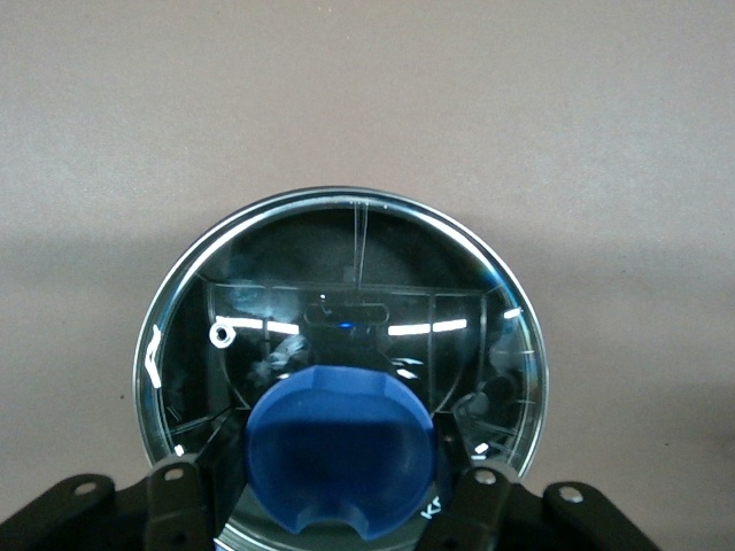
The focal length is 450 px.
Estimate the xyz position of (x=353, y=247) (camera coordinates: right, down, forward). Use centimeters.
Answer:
(-0.8, -1.5, 19.9)

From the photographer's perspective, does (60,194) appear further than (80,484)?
Yes

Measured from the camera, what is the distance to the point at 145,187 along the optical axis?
0.254 m

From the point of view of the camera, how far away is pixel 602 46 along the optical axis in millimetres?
250

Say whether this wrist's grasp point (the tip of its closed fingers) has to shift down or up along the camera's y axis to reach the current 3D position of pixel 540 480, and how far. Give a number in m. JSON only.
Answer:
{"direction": "down", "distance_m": 0.067}

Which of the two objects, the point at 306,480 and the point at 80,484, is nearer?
the point at 80,484

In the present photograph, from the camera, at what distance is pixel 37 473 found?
276 mm

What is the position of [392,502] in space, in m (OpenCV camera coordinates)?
(0.007, 0.073, 0.146)

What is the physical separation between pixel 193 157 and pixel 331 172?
7.9 cm

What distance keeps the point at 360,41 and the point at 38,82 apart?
0.180 m

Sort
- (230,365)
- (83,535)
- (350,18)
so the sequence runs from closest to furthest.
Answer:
(83,535) < (230,365) < (350,18)

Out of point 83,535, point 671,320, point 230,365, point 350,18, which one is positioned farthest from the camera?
point 671,320

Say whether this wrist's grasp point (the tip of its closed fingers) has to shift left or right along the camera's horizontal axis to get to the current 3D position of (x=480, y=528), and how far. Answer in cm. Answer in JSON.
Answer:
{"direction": "right", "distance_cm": 3.2}

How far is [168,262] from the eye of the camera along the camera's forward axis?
0.260 metres

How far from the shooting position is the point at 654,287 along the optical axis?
0.884ft

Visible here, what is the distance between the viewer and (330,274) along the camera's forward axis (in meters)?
0.200

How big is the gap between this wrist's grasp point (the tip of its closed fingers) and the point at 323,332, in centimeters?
5.1

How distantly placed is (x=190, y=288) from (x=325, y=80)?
14.2 cm

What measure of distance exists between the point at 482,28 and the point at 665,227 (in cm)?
15.9

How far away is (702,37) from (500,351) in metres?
0.221

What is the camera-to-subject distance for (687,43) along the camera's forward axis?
0.251 meters

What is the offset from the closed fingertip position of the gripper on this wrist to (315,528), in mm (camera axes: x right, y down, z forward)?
(-14, 47, 31)

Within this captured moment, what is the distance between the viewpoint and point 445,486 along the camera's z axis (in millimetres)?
133

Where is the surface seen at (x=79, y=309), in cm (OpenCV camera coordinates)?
(-17.3, 1.7, 26.2)

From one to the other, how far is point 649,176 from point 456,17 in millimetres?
145

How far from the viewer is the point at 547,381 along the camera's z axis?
0.189 metres

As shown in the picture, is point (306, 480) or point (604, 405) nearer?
point (306, 480)
